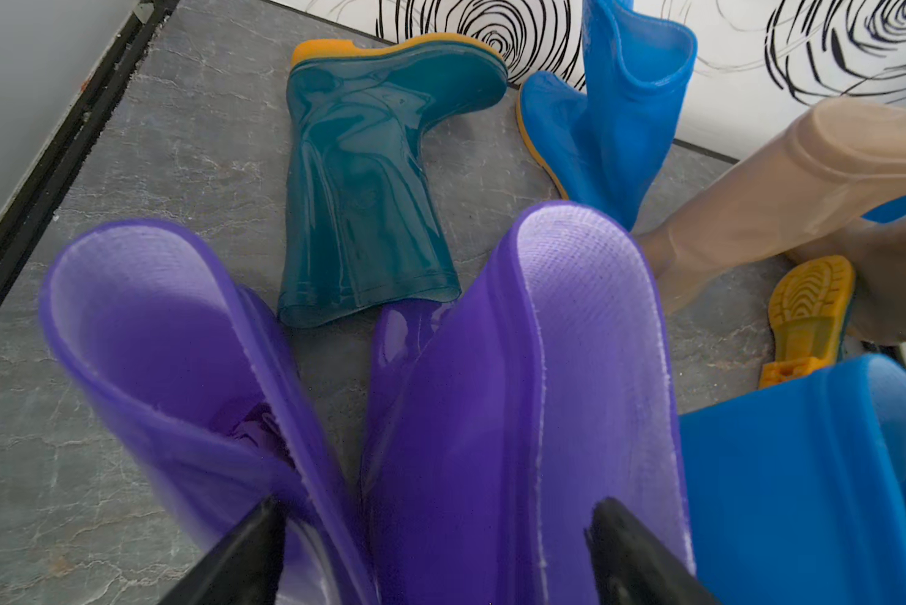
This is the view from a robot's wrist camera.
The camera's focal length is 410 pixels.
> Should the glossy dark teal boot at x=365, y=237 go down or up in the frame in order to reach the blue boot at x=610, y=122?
up
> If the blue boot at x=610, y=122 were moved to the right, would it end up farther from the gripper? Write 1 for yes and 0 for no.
1
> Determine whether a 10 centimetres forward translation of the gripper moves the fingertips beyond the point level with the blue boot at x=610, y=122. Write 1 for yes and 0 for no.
0
